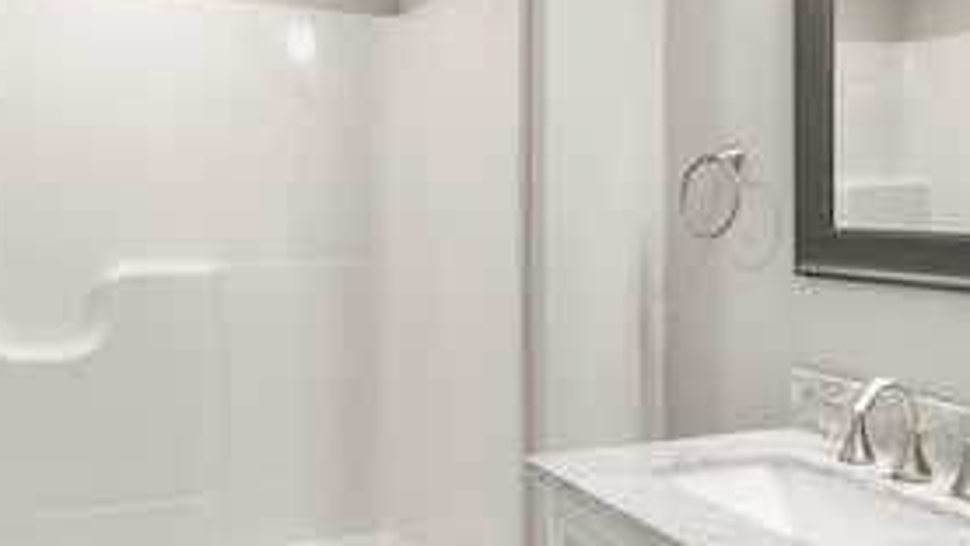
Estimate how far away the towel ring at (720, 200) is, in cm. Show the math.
Edges: (715, 149), (714, 240)
True size ≈ 19.3 cm
Apparent size = √((715 - 714)² + (240 - 149)²) = 91 px
Focal length ≈ 990 px
Distance = focal length · true size / apparent size = 990 · 19.3 / 91 = 210.0 cm
